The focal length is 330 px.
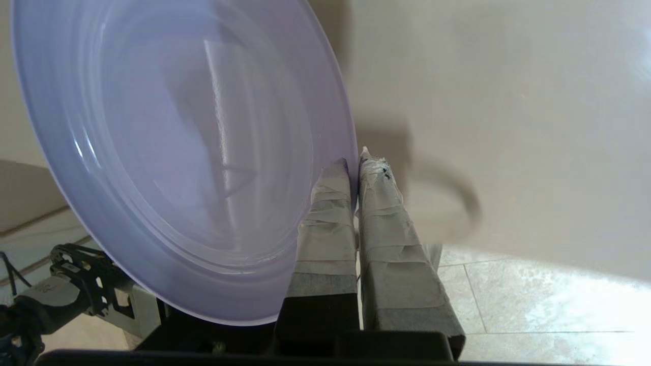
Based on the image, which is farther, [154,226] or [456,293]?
[456,293]

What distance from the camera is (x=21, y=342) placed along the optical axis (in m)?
0.509

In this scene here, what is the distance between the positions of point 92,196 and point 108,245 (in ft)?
0.105

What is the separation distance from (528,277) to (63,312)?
130.0 centimetres

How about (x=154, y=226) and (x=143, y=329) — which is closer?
(x=154, y=226)

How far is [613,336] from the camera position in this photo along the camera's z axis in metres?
1.103

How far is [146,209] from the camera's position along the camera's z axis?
21.2 cm

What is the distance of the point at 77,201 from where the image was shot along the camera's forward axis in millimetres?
200

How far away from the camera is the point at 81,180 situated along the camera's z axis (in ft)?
0.659

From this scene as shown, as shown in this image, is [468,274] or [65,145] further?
[468,274]

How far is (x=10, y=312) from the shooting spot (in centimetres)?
51.1

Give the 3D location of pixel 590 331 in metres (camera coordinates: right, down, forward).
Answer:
(0.911, 0.512, 1.129)

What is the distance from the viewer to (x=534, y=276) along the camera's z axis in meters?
1.124

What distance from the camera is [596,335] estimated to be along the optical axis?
1127 millimetres

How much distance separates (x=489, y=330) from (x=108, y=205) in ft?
4.794

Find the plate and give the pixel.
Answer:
(177, 152)

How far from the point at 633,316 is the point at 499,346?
45.8cm

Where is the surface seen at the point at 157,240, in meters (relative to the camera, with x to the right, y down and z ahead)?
(-0.112, 0.037, 0.212)
